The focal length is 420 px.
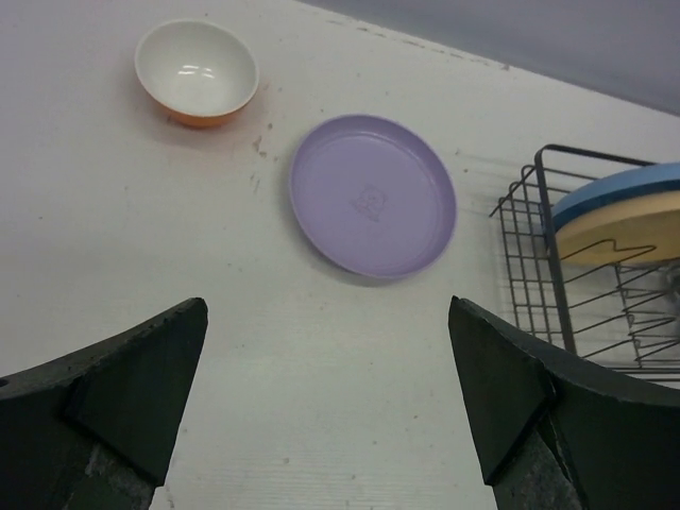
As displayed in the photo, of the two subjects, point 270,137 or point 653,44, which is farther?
point 653,44

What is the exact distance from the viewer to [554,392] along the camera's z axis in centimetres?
8.0

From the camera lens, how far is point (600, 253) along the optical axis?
0.491 metres

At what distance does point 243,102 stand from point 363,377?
0.296m

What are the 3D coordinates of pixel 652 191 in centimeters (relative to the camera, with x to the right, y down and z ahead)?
(28.2, -6.1, 37.7)

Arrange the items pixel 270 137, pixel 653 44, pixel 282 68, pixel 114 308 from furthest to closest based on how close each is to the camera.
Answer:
pixel 653 44, pixel 282 68, pixel 270 137, pixel 114 308

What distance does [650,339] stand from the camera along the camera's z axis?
545mm

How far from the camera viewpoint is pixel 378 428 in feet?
1.316

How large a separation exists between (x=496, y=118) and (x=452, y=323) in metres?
0.527

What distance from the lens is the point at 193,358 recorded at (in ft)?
0.449

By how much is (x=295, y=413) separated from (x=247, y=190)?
0.229 metres

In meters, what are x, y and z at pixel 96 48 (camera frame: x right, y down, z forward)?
(-0.266, -0.223, 0.434)

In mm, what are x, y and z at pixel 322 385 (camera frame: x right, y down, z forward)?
(-23, 122, 398)

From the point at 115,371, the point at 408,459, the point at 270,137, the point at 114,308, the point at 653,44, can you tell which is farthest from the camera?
the point at 653,44

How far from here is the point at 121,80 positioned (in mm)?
432

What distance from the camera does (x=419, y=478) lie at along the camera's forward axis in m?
0.398

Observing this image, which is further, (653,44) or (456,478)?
(653,44)

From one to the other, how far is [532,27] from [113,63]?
1.848 ft

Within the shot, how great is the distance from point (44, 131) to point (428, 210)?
1.327 feet

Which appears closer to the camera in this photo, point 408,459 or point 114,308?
point 114,308

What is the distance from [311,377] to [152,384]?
0.990 feet

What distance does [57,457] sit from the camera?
7.3 centimetres

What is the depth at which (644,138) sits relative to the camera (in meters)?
0.680
